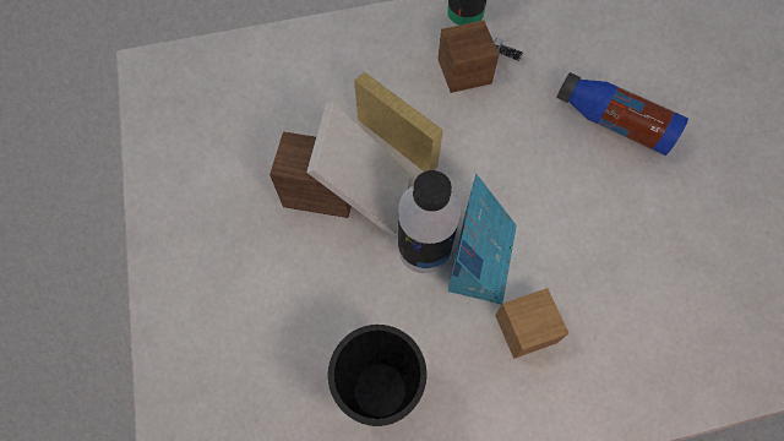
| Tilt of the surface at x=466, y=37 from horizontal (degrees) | 0 degrees |
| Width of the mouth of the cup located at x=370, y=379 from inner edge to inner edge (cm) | 6.4cm |
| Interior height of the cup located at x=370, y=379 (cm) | 9.0cm |
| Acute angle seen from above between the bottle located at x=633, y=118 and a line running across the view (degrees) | 31 degrees |
